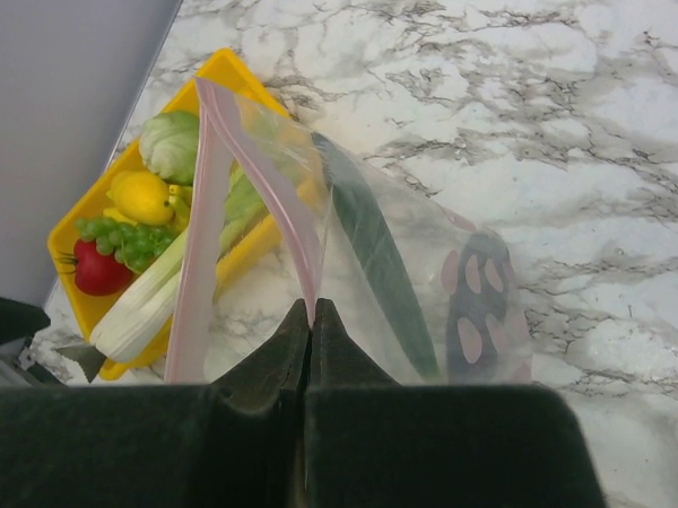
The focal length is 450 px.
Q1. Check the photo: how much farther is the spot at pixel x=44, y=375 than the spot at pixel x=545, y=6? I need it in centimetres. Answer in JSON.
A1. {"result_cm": 19.2}

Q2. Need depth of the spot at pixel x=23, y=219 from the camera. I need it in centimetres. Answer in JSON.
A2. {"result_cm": 65.8}

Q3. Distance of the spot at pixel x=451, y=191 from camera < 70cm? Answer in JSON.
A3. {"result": true}

